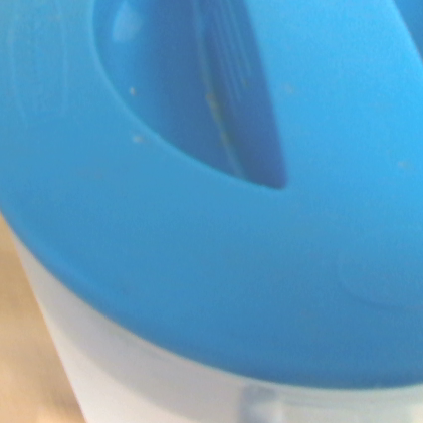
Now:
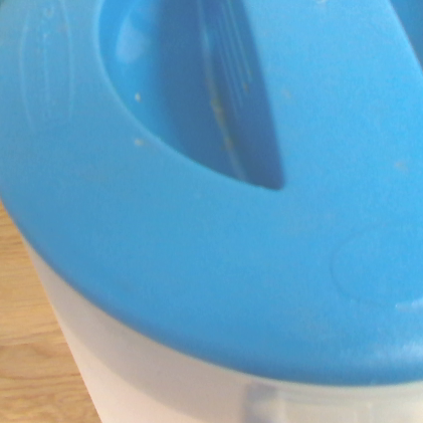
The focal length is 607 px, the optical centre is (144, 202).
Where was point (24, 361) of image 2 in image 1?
out of view
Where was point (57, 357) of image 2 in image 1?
out of view
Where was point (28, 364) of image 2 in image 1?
out of view
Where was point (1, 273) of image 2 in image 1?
out of view
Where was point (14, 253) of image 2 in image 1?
out of view
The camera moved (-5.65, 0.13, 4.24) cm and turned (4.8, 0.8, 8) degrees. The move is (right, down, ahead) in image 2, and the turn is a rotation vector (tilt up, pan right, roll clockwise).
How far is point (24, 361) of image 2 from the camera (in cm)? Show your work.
Same point in image 1: out of view, so can't triangulate
Depth by eye ≈ 32.7 cm
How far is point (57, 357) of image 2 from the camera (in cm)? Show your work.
Same point in image 1: out of view, so can't triangulate
Depth by eye ≈ 32.8 cm
